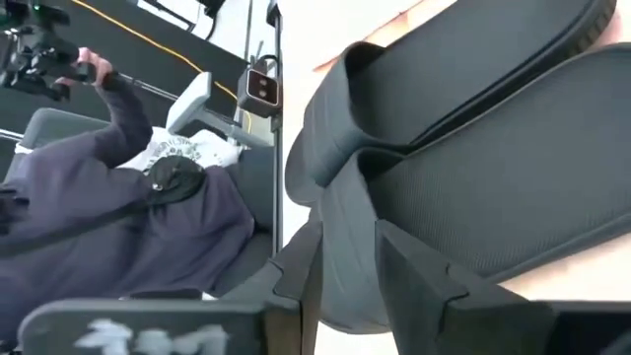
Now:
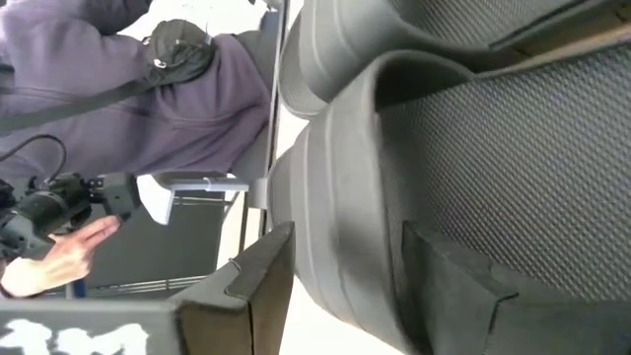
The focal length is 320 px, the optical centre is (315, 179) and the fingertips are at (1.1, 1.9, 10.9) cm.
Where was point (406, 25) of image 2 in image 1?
[366, 134]
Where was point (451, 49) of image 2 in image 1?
[390, 145]
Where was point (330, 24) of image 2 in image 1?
[326, 138]
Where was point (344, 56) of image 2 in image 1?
[336, 155]
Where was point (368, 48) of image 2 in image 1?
[349, 148]
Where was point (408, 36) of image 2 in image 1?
[367, 140]
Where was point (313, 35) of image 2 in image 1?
[313, 148]
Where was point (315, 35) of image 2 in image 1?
[315, 147]
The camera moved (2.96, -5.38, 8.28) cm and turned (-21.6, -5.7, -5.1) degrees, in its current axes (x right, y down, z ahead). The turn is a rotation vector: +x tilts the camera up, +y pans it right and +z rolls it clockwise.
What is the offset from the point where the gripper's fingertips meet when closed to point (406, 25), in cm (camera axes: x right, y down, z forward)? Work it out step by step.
Match in image 1: (366, 134)
Lens distortion: small, but the point shifts too little to triangulate reliably
Depth ≈ 10.3 cm
Right of the camera = (x − centre x) × depth ÷ focal length = (406 − 315) × 10.3 ÷ 320 = 2.9 cm
Down from the camera = (y − centre y) × depth ÷ focal length = (25 − 179) × 10.3 ÷ 320 = -5.0 cm
From the fingertips = (right, down, depth) − fingertips = (2.9, -5.0, 10.3) − (1.1, 1.9, 10.9) = (1.8, -6.9, -0.6) cm
If I closed now, would that point be between the fingertips? no
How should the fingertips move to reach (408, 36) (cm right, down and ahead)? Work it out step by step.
Match in image 1: (367, 140)
Lens distortion: small, but the point shifts too little to triangulate reliably
Depth ≈ 10.6 cm
Right of the camera = (x − centre x) × depth ÷ focal length = (408 − 315) × 10.6 ÷ 320 = 3.1 cm
Down from the camera = (y − centre y) × depth ÷ focal length = (36 − 179) × 10.6 ÷ 320 = -4.7 cm
From the fingertips = (right, down, depth) − fingertips = (3.1, -4.7, 10.6) − (1.1, 1.9, 10.9) = (2.0, -6.6, -0.3) cm
If I closed now, would that point be between the fingertips? no
